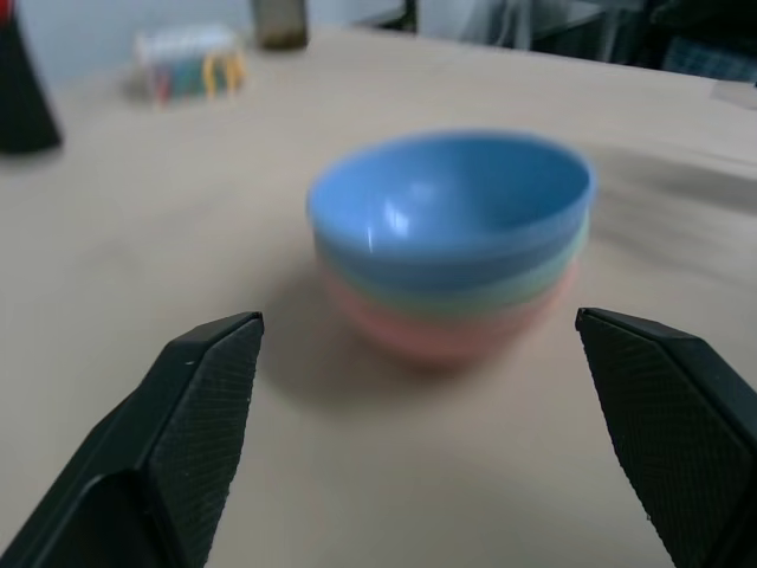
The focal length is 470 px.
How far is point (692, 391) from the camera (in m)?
0.067
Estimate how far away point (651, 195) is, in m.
0.373
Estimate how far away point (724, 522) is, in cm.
6.1
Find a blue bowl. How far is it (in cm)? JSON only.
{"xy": [385, 210], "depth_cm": 27.4}
